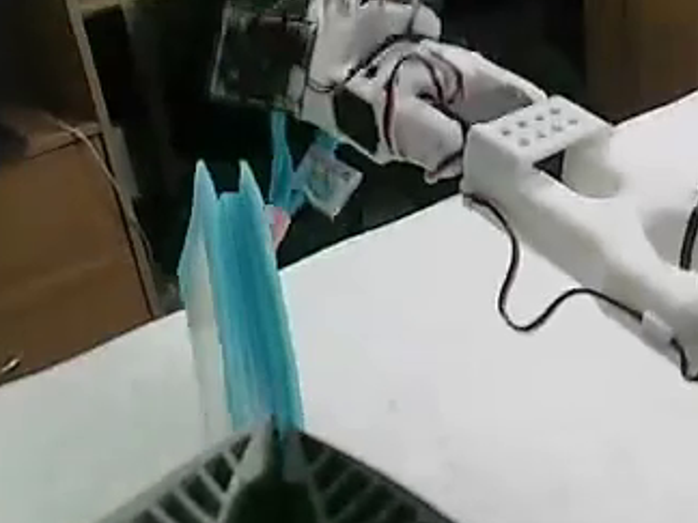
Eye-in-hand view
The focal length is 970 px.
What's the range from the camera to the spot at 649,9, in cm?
approximately 198.6 centimeters

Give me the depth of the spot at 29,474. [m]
approximately 0.505 meters

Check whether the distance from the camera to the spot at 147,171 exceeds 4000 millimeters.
no

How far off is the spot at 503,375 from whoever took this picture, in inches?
approximately 20.4 inches

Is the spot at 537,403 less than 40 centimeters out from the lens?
no

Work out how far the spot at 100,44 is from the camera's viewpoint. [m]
approximately 1.962 meters

